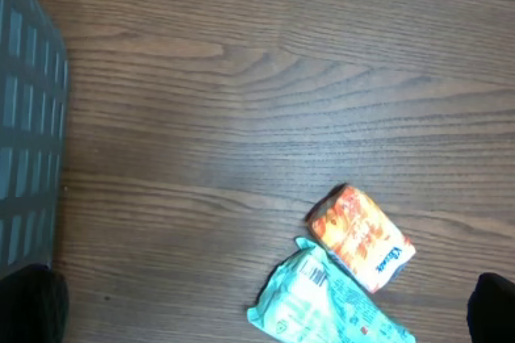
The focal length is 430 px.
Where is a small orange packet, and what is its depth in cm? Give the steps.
Position in the image: (351, 226)
Opposite edges: (325, 200), (396, 274)
Apparent span = √((396 − 325)² + (274 − 200)²) = 103 px
Physical span ≈ 8.1 cm
Distance from the camera = focal length × physical span ÷ apparent span = 430 × 8.1 ÷ 103 = 33.8 cm
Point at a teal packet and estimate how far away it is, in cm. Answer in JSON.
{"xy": [317, 312], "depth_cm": 33.6}
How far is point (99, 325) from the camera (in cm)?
34.3
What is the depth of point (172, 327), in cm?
34.8
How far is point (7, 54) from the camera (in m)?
0.21
